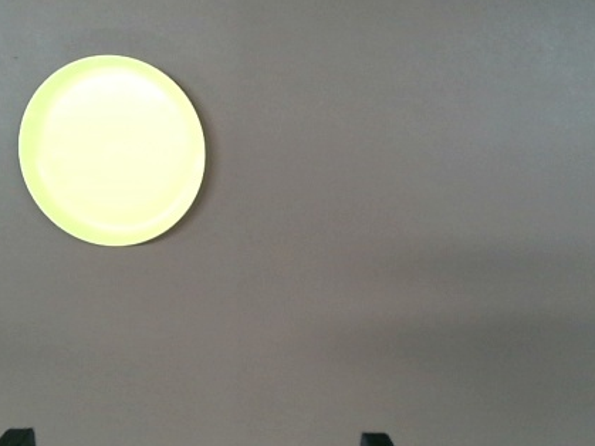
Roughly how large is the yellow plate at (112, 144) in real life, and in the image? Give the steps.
True size ≈ 18.2 cm
Edge pixels: (111, 56), (111, 245)
Size in the image = 245 - 56 = 189 px
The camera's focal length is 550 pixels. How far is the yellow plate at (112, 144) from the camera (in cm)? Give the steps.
Depth = focal length * true size / size in the image = 550 * 18.2 / 189 = 53.0 cm
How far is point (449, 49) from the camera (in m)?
0.515
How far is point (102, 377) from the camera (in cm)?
59.2
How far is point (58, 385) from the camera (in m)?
0.596
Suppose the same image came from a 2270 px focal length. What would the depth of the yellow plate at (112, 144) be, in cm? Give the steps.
Depth = focal length * true size / size in the image = 2270 * 18.2 / 189 = 218.6 cm
